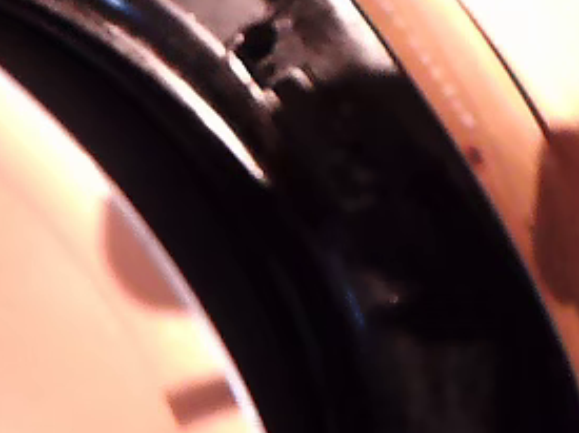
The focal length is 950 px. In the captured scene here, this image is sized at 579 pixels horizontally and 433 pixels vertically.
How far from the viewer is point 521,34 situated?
291 mm

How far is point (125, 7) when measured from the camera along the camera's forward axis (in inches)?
4.82

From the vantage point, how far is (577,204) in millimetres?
296

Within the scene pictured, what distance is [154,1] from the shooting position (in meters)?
0.122
